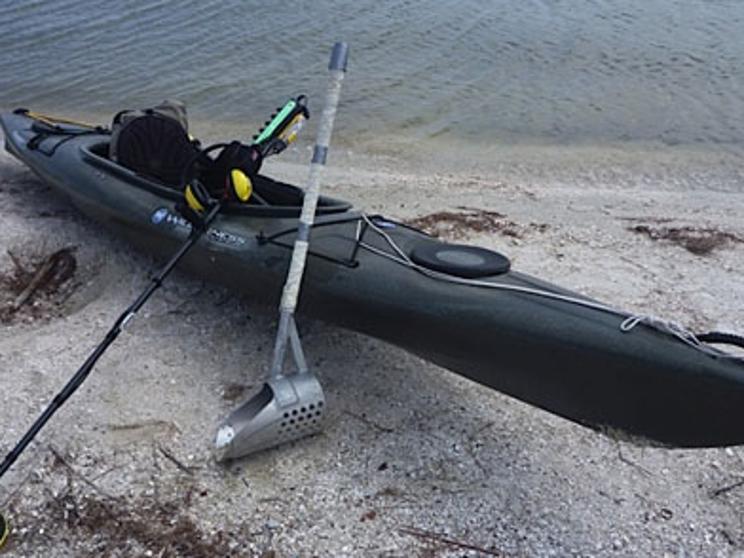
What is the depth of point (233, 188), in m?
3.828
